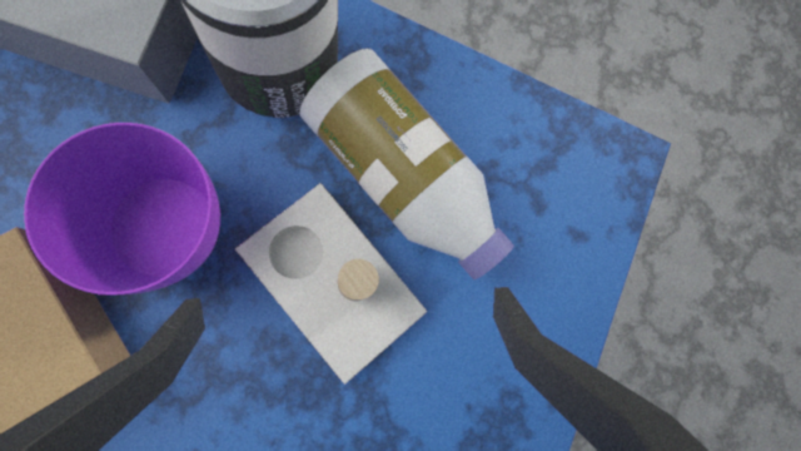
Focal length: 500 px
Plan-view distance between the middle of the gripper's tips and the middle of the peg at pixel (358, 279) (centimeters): 1.6
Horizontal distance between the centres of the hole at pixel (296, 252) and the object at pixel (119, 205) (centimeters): 7.8
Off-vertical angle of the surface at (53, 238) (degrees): 5
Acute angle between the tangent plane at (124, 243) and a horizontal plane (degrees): 0
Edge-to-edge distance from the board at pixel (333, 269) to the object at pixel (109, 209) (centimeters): 1.1
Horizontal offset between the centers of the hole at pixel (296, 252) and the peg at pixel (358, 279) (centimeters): 3.8
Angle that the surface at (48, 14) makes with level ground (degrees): 0
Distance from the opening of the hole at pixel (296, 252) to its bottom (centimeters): 1.1
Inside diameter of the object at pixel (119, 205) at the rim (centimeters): 7.9
